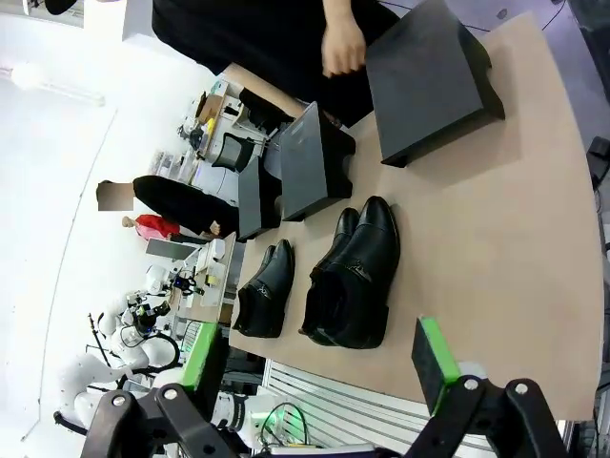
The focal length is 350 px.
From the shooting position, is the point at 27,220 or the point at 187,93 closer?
the point at 27,220

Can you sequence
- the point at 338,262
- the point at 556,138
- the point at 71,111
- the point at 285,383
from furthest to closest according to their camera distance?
the point at 71,111 → the point at 285,383 → the point at 338,262 → the point at 556,138

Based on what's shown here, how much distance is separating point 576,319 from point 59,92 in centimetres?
705.9

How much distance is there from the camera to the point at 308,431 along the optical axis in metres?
0.855

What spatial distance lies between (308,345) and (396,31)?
66.1 cm

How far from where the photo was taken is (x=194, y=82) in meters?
5.905

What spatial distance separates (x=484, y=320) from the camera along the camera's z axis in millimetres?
383

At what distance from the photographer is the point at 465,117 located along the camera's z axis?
41.7 centimetres

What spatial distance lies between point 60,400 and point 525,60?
129.7 cm

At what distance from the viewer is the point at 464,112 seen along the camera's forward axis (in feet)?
1.358

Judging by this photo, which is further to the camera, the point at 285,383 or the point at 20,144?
the point at 20,144

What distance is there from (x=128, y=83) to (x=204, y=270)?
487.1cm

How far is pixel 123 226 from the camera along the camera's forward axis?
468.7 cm

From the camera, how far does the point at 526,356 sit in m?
0.316

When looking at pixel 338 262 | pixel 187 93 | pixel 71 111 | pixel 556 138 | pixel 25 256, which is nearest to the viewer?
pixel 556 138

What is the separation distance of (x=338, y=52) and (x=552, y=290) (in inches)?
22.69

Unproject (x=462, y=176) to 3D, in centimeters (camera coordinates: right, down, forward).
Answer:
(23.7, -9.0, 47.9)

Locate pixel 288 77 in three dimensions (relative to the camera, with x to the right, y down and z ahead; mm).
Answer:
(-48, -437, 886)

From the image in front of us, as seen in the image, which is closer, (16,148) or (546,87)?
(546,87)

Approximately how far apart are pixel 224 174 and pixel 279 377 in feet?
12.127

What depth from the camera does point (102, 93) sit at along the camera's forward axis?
16.851 ft

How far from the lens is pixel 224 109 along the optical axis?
186.69 inches

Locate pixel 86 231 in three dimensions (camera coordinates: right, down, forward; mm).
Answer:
(-3217, -66, 4349)
